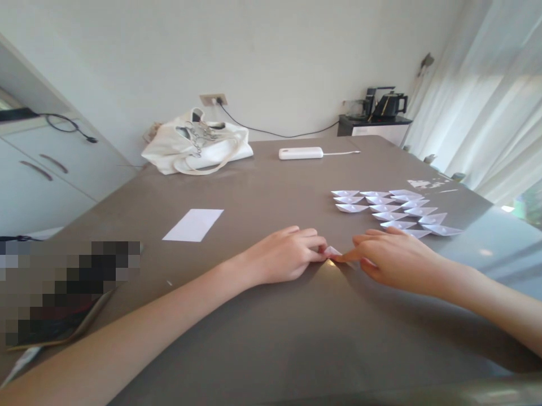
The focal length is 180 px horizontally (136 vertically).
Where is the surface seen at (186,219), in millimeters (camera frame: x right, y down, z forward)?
(-167, 46, 401)

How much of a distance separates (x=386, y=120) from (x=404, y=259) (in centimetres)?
137.7

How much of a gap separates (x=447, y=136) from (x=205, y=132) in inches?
54.81

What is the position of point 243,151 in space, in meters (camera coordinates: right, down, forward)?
(-0.085, -0.227, 0.623)

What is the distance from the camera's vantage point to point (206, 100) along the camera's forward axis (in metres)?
1.242

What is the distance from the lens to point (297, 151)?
1.984ft

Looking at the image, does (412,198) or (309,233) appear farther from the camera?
(412,198)

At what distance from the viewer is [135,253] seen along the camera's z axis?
0.355m

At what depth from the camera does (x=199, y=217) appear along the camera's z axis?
0.402 m

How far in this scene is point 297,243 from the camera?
22.6 centimetres

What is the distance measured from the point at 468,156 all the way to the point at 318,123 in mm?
958

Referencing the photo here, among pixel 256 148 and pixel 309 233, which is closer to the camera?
pixel 309 233

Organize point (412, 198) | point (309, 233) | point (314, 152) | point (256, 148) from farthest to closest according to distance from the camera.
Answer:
1. point (256, 148)
2. point (314, 152)
3. point (412, 198)
4. point (309, 233)

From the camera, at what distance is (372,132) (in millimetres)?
1859

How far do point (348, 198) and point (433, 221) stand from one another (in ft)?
0.532

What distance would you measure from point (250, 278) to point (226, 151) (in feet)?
1.760

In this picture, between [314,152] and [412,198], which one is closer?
[412,198]

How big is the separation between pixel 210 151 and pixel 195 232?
15.35 inches

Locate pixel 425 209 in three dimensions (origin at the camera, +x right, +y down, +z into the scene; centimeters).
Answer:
(30.4, 1.8, 30.9)

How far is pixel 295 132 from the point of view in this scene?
1272 millimetres

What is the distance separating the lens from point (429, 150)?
1117mm

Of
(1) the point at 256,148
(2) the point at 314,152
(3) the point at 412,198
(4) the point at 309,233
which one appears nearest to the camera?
(4) the point at 309,233

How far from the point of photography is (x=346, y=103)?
117.9cm
